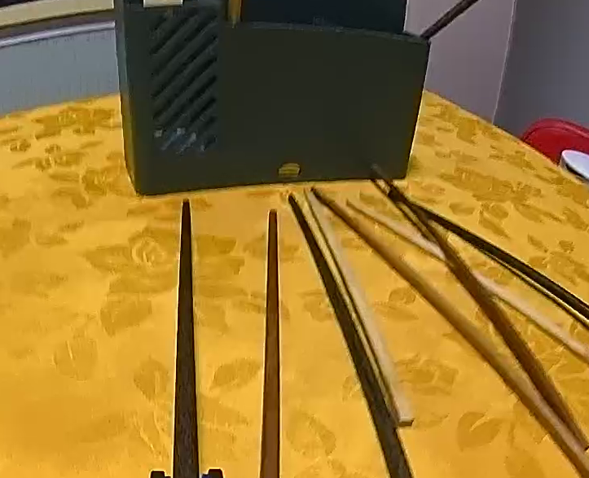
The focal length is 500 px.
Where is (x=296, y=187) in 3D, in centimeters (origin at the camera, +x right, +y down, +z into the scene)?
(0.2, -3.6, 35.5)

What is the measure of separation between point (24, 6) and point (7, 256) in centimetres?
75.9

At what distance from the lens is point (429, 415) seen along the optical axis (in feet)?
0.63

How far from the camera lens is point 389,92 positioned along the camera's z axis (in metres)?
0.35

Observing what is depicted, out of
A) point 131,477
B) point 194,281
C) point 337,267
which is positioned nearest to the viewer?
point 131,477

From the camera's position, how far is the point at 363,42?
32.0 centimetres

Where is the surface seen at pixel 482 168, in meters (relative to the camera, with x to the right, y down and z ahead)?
(0.182, -0.075, 0.462)

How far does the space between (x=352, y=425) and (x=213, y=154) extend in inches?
8.08

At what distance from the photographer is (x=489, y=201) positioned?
39.3 centimetres

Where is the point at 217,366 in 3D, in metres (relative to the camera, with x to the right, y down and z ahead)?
(-0.032, 0.052, 0.200)

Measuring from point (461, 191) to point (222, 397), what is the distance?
288 millimetres

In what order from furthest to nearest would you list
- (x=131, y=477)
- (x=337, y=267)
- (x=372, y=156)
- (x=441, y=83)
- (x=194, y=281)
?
1. (x=441, y=83)
2. (x=372, y=156)
3. (x=337, y=267)
4. (x=194, y=281)
5. (x=131, y=477)

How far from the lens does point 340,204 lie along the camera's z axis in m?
0.34

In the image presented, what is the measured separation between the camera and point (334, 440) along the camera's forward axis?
6.92 inches

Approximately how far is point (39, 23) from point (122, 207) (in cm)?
72.5

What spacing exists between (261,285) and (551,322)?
0.550 ft

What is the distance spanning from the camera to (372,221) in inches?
12.86

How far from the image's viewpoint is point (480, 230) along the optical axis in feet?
1.13

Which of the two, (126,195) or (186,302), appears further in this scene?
(126,195)

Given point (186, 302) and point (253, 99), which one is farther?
point (253, 99)

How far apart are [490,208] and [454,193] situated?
1.22 inches

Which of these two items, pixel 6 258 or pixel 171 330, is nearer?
pixel 171 330

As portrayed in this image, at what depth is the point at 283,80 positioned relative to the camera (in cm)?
31.6
